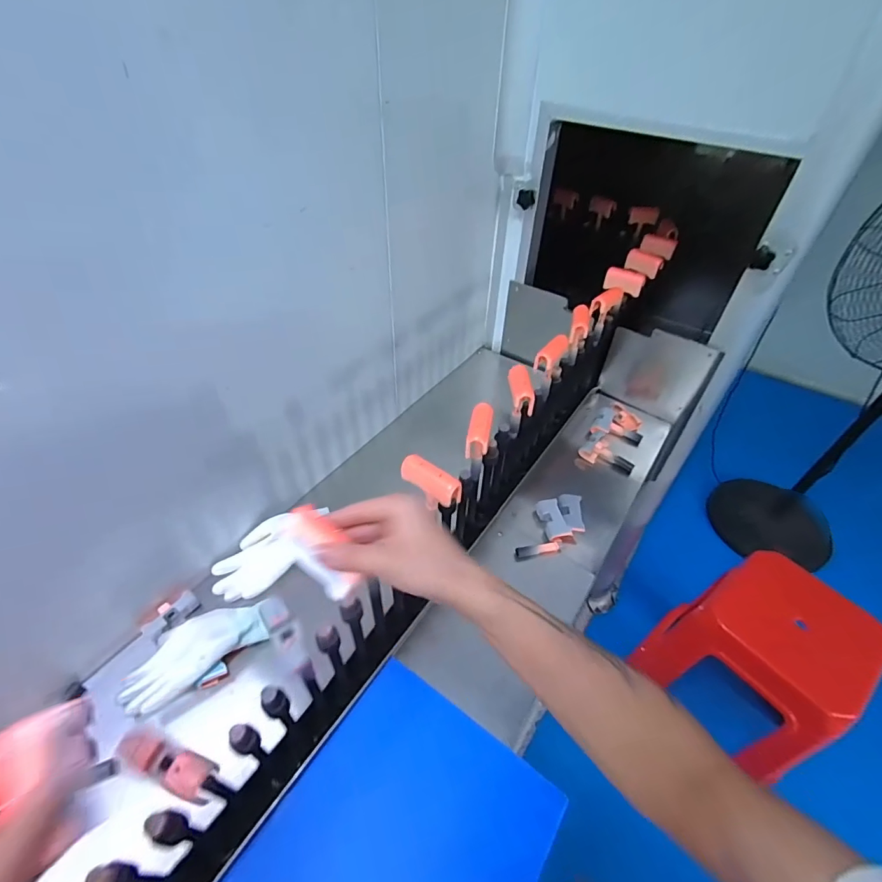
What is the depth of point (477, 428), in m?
0.598
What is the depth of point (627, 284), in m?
0.917
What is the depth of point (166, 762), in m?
0.328
